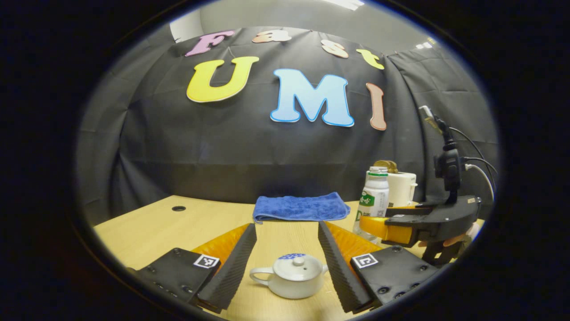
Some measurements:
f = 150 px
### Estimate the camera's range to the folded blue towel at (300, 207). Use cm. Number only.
48.9

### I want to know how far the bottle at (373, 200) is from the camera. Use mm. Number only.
203

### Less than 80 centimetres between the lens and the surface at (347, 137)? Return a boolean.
True

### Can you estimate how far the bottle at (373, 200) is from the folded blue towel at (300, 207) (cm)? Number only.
32.2

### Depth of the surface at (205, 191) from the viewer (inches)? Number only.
21.5

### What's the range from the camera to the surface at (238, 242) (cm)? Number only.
9.6

